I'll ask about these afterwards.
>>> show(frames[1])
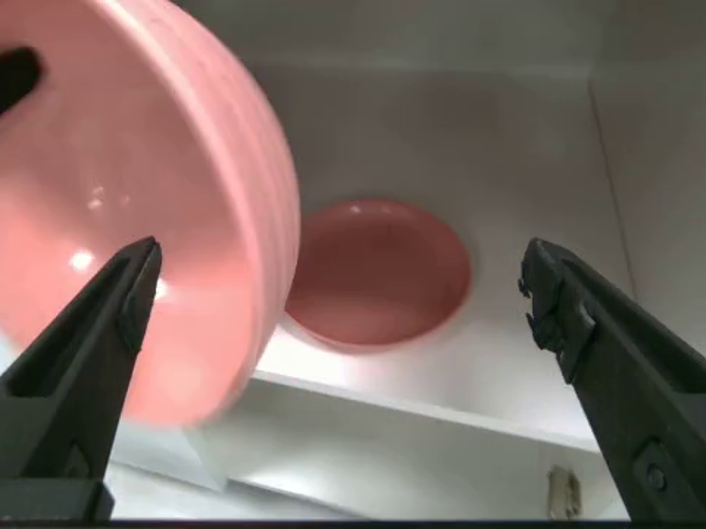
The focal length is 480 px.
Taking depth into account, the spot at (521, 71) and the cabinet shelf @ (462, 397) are seventeen inches apart.
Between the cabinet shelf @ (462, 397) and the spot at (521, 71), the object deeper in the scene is the spot at (521, 71).
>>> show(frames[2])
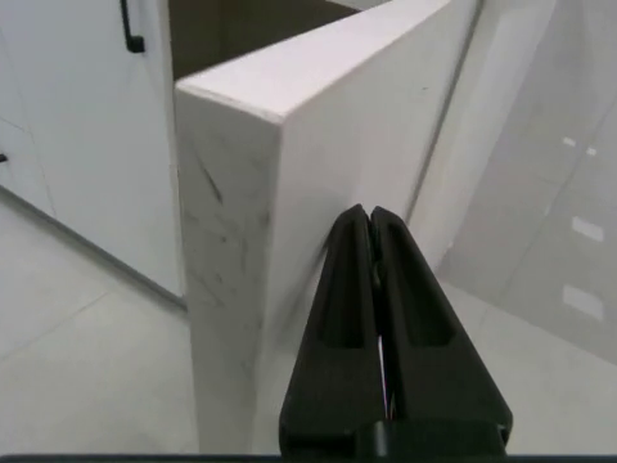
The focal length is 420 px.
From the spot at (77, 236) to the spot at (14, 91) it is fourteen inches.
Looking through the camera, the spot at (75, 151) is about thirty-five inches away.
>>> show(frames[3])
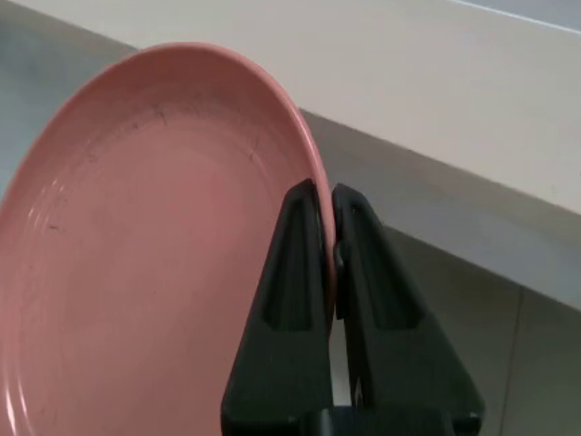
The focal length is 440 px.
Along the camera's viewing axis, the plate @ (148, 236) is seven inches out.
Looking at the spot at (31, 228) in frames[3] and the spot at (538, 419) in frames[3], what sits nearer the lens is the spot at (31, 228) in frames[3].
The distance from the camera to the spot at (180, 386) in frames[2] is thirty-two inches.
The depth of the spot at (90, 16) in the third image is thirteen inches.
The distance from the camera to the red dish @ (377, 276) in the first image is fifteen inches.
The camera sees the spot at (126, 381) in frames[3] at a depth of six inches.
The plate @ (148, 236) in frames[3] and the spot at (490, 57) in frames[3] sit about fourteen inches from each other.
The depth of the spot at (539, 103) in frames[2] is thirty-four inches.
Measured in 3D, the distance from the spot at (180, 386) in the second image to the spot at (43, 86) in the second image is twenty-five inches.
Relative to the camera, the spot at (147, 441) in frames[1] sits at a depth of twenty inches.
